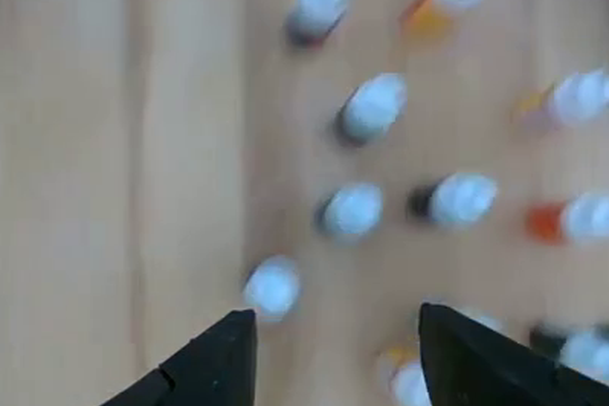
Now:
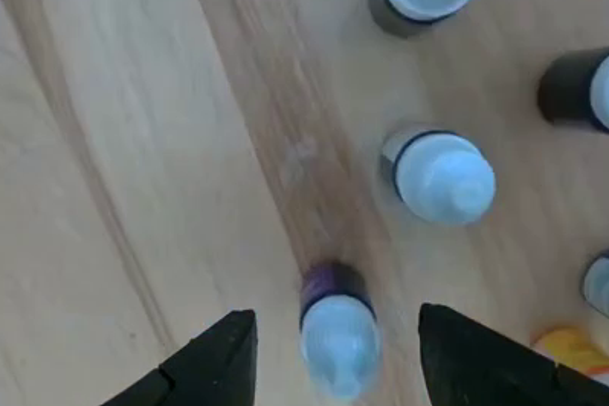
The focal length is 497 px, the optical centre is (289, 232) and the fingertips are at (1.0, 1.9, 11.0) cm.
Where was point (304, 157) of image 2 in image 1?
[268, 199]
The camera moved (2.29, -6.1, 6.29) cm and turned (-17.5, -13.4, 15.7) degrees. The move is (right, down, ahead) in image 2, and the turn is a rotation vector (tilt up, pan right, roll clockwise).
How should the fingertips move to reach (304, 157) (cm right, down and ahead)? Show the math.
In image 1: (268, 199)
Lens distortion: small
Without the rotation = (268, 199) rotated by (17.5, 13.4, -15.7) degrees = (356, 29)
Shift in y = 29 - 157 = -128 px
Pixels from centre = 29 - 232 = -203 px
Depth = (focal length * move down - pixels from centre * move ahead) / shift = (497 * (-6.1) - (-203) * 6.29) / (-128) = (-3031.7 - (-1276.87)) / (-128) = -1754.83 / (-128) = 13.7 cm
Right of the camera = (x - centre x) * depth / focal length = (304 - 289) * 13.7 / 497 = 0.4 cm
Down from the camera = (y - centre y) * depth / focal length = (157 - 232) * 13.7 / 497 = -2.1 cm
From the fingertips = (right, down, depth) - fingertips = (0.4, -2.1, 13.7) - (1.0, 1.9, 11.0) = (-0.6, -4.0, 2.7) cm
Between the fingers? no
